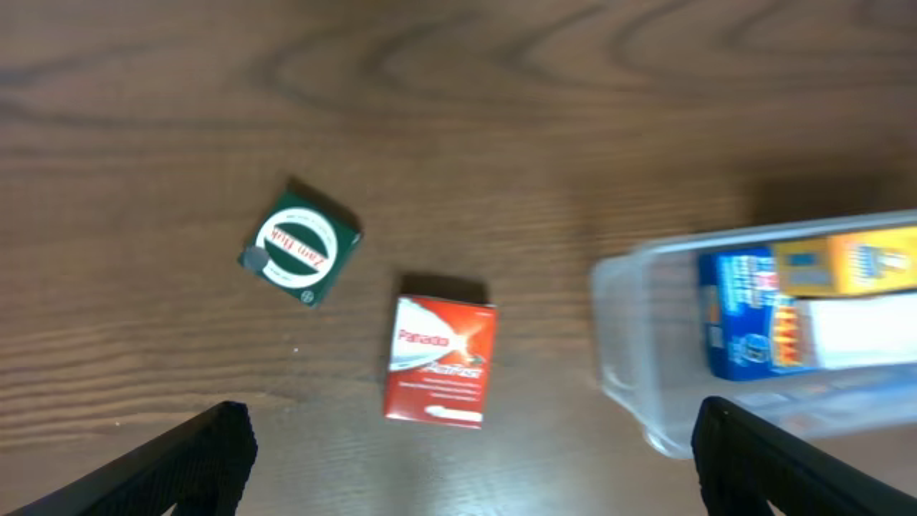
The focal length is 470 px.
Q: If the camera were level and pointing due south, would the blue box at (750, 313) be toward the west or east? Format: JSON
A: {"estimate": "west"}
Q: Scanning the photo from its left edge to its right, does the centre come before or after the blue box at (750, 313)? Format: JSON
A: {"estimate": "before"}
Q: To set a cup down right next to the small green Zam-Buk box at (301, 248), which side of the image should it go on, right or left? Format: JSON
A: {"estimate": "left"}
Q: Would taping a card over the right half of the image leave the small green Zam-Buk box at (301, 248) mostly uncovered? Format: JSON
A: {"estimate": "yes"}
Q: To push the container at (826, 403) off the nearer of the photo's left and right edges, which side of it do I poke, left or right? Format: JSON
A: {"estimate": "left"}
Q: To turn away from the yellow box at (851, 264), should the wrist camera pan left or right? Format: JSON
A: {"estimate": "left"}
